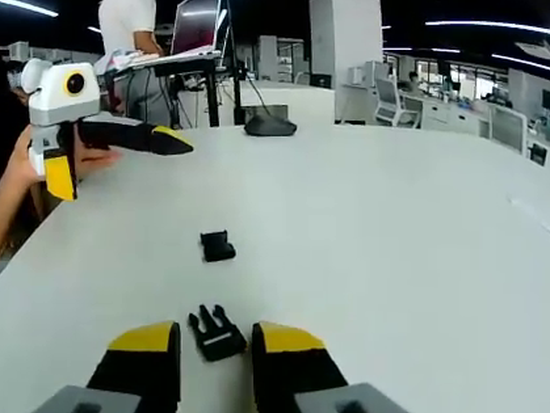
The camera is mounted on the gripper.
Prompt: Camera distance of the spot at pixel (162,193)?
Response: Roughly 26.9 centimetres.

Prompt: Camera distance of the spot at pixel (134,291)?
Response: Roughly 14.5 centimetres.

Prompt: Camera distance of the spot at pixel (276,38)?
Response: Roughly 502.4 centimetres.

